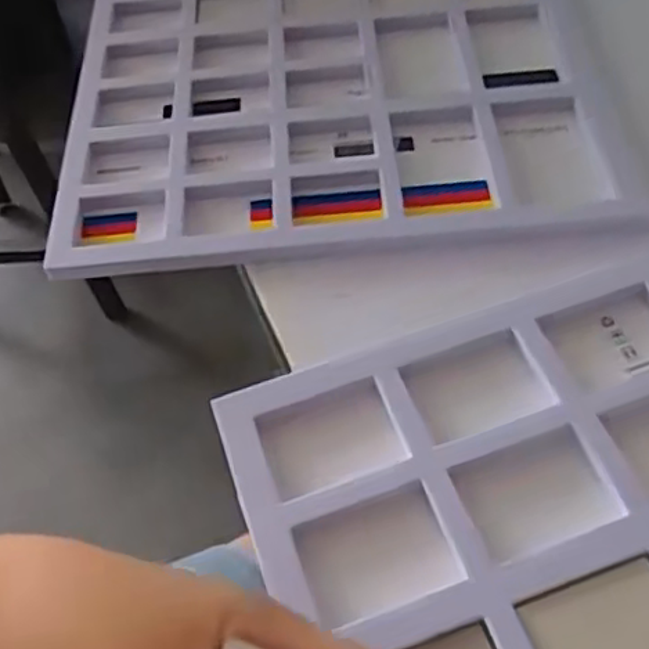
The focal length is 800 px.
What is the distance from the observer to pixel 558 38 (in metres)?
0.581

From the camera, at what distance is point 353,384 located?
344 millimetres

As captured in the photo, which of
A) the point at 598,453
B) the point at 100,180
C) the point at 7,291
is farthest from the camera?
the point at 7,291

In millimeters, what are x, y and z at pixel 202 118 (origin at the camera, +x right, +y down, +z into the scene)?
(-82, -138, 526)

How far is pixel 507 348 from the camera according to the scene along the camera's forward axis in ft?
1.153

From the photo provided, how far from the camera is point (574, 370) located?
347 millimetres

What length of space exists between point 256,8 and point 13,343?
100.3 centimetres

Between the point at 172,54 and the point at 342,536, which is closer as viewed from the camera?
the point at 342,536

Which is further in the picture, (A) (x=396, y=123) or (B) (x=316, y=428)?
(A) (x=396, y=123)

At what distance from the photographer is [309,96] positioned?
0.532 meters

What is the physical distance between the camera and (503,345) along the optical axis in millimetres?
352

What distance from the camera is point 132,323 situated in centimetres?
134.1

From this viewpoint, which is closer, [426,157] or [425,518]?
[425,518]

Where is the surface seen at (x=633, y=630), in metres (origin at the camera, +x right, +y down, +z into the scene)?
(0.104, 0.103, 0.280)

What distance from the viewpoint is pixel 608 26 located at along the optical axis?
0.578m

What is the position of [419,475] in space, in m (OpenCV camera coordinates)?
(0.037, 0.058, 0.316)

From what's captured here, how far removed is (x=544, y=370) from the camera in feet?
1.122

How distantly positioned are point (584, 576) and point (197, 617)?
150 millimetres

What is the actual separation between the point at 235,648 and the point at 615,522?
0.514ft

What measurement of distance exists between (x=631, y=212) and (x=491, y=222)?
0.077 m

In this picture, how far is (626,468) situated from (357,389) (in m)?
0.110

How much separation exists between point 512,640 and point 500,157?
1.046 feet

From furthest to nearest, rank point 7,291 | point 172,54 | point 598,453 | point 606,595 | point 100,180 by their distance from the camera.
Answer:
point 7,291 → point 172,54 → point 100,180 → point 598,453 → point 606,595
